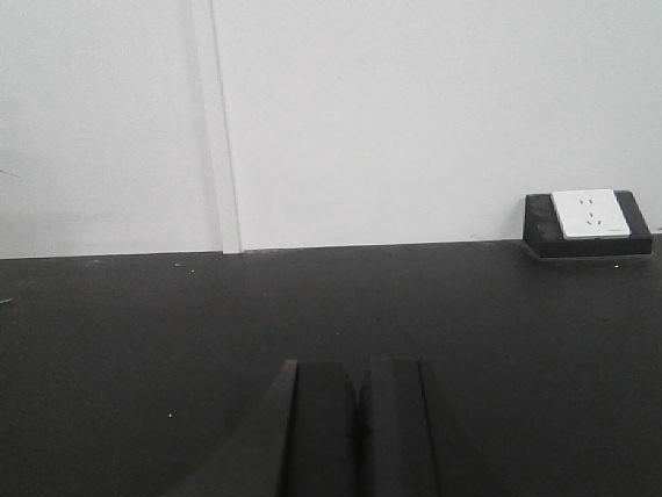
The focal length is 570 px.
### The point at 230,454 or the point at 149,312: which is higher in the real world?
the point at 230,454

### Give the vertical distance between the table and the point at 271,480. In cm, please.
about 20.0 centimeters

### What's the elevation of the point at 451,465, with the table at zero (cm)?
about 19.6 centimeters

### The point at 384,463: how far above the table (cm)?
about 19.7 centimeters

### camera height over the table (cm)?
about 25.4 centimeters

